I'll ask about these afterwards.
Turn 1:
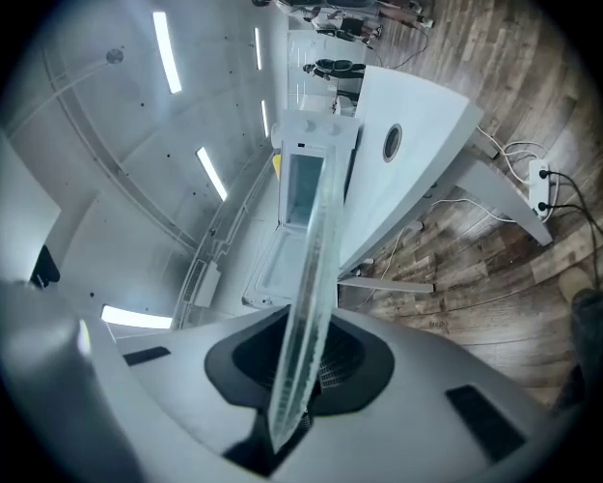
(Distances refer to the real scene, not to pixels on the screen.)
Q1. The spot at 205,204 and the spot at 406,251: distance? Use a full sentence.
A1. Going straight from the spot at 205,204 to the spot at 406,251 covers 4.11m.

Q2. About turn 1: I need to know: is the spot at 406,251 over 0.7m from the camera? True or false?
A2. True.

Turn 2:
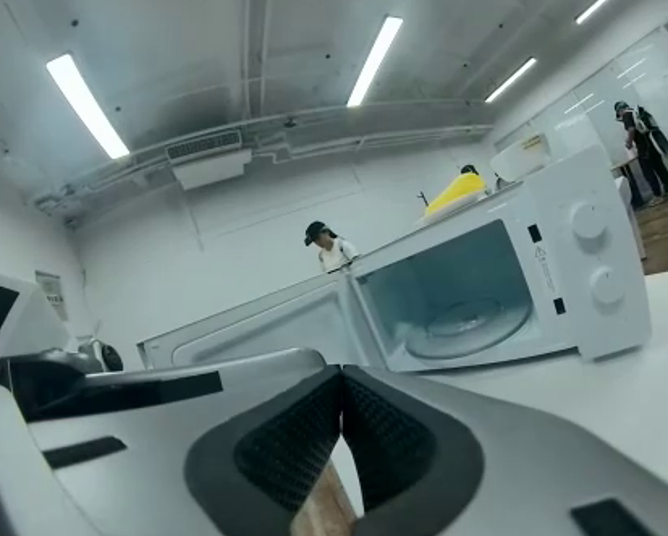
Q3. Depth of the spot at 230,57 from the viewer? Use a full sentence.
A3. Measured from the camera, the spot at 230,57 is 1.95m away.

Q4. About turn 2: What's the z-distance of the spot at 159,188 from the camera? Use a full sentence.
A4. The camera sees the spot at 159,188 at a depth of 3.14m.

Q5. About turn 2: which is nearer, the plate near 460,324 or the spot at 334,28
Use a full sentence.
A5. Weighing the plate near 460,324 against the spot at 334,28 for camera distance, the nearer is the plate near 460,324.

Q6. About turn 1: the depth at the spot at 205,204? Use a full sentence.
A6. From the lens, the spot at 205,204 is about 3.26m away.

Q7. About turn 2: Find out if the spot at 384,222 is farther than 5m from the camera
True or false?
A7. False.

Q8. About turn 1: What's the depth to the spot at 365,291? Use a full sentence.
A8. From the lens, the spot at 365,291 is about 1.65m away.

